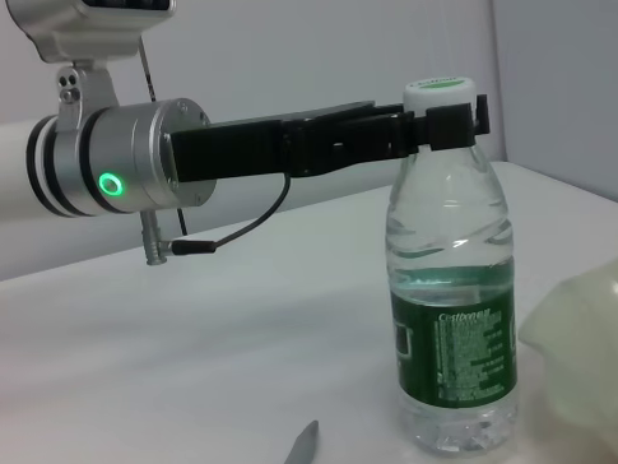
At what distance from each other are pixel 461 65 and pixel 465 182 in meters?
0.50

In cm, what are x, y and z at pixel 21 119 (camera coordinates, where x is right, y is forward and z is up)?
(-26.3, 71.4, 10.3)

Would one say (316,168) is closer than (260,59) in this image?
Yes

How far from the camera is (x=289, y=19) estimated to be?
76.0 cm

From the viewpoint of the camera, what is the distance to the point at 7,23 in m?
0.69

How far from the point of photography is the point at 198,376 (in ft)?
1.66

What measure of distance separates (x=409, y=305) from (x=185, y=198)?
121mm

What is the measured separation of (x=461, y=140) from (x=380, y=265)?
30.0 centimetres

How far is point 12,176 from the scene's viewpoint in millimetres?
395

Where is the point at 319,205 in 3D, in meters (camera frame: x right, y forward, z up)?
(0.011, 0.794, 0.027)

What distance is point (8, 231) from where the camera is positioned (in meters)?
0.74

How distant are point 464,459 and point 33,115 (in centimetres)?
51.7

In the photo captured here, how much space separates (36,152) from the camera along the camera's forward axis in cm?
39.1

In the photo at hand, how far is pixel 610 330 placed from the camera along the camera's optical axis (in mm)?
420

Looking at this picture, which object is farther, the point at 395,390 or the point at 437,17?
the point at 437,17

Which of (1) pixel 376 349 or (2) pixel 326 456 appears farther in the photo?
(1) pixel 376 349

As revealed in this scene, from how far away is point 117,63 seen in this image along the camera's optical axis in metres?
0.74

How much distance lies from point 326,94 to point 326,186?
100mm

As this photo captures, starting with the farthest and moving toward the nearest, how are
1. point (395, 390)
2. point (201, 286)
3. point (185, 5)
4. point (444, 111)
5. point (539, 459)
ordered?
point (185, 5) > point (201, 286) > point (395, 390) > point (539, 459) > point (444, 111)

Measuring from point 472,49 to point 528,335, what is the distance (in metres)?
0.49

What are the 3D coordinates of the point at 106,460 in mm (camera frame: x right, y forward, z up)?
(-112, 435, -127)

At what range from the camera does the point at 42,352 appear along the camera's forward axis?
0.57 metres

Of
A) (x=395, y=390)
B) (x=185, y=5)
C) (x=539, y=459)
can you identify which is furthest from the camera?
(x=185, y=5)
